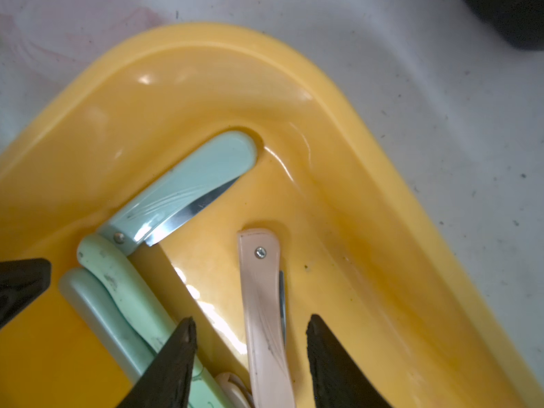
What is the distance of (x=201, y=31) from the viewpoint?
2.10 inches

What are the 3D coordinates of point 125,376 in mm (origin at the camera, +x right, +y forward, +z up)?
(-80, 120, -88)

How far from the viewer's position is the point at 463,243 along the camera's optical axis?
12.8 centimetres

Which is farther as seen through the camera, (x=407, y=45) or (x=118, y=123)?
(x=407, y=45)

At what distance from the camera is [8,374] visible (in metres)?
0.083

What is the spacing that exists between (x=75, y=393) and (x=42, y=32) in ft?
0.589

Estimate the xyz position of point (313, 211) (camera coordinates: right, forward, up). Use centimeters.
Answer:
(2.1, 12.3, -0.3)

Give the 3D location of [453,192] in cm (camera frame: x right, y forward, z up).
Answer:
(8.9, 12.5, 0.5)

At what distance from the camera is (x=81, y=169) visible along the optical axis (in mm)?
79

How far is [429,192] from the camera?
125mm

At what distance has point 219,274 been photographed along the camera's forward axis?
0.127 metres

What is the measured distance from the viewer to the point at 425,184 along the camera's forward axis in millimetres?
125

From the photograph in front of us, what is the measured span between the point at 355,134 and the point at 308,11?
9.3 centimetres

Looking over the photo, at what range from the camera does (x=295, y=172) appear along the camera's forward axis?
0.396 feet

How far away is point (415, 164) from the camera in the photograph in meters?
0.124

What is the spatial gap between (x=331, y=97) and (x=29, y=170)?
0.091 m

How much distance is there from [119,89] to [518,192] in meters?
0.174

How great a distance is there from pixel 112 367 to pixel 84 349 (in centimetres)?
1.7

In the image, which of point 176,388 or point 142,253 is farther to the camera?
point 142,253

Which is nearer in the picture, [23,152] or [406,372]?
[23,152]
